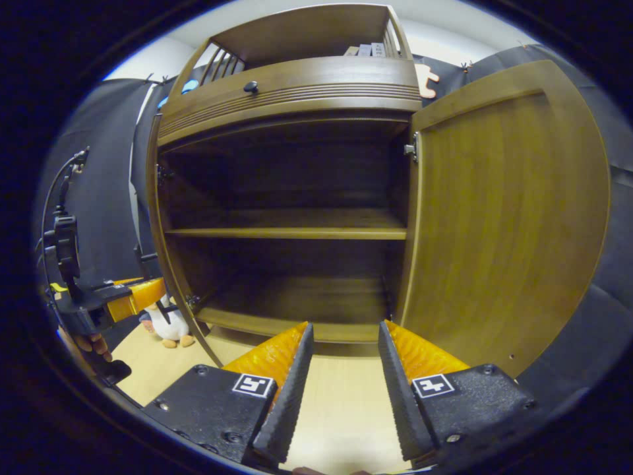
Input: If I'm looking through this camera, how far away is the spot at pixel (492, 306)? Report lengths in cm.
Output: 12.3 cm
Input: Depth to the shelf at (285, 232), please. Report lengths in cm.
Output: 36.5 cm
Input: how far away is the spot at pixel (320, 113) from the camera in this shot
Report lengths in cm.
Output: 27.9 cm
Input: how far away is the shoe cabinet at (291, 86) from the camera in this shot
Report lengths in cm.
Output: 26.3 cm
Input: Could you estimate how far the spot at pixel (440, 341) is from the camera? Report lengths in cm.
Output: 20.7 cm
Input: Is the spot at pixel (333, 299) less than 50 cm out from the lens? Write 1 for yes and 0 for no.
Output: 0
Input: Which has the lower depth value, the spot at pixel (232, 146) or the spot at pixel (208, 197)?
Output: The spot at pixel (232, 146)
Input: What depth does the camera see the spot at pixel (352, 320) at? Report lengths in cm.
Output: 52.2 cm
